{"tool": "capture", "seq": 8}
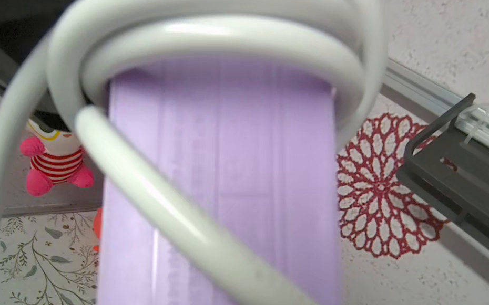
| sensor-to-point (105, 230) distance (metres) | 0.070 |
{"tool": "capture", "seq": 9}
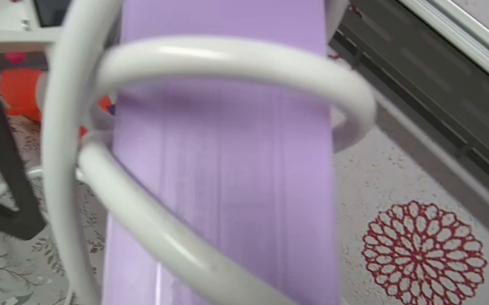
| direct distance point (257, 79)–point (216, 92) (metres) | 0.013 |
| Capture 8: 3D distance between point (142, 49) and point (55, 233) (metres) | 0.611 |
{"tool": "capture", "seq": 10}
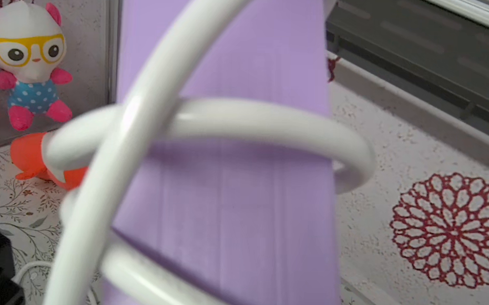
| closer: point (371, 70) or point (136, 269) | point (136, 269) |
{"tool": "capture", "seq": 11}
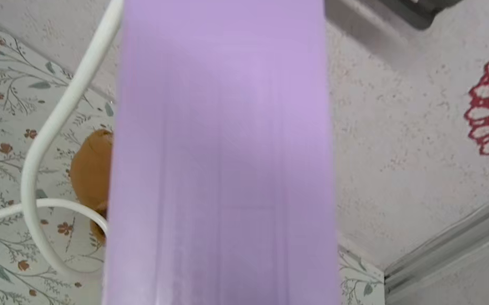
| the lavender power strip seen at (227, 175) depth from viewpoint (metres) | 0.085 |
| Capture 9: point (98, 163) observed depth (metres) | 0.072 |
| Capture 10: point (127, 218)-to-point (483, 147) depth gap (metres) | 0.412 |
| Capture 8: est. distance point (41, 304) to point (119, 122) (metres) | 0.509 |
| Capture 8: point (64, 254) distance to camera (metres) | 0.548 |
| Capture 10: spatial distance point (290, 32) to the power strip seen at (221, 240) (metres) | 0.050 |
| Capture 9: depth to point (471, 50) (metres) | 0.461 |
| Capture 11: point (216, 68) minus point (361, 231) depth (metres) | -0.574 |
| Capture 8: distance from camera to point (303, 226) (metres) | 0.075 |
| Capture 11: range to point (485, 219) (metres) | 0.574 |
